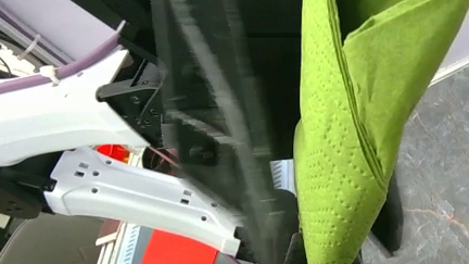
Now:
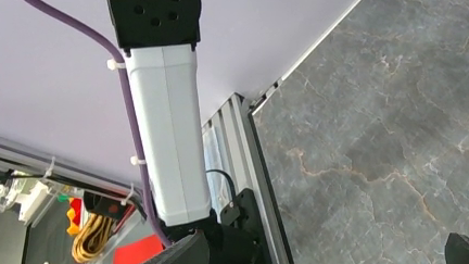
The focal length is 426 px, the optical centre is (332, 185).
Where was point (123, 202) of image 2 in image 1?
hidden
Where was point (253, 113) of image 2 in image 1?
hidden
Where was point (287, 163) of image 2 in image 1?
hidden
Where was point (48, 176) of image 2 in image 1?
hidden
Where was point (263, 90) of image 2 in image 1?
hidden
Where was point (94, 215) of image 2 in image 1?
hidden
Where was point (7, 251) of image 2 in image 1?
hidden
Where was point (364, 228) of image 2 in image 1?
out of view
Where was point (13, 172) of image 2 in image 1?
hidden
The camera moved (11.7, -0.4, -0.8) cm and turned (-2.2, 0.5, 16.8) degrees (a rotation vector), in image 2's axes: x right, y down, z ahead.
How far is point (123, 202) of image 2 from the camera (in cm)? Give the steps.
Same point in image 1: hidden, so can't triangulate
Depth: about 83.8 cm
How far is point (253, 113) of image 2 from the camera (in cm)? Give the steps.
Same point in image 1: hidden, so can't triangulate
Depth: about 69.7 cm
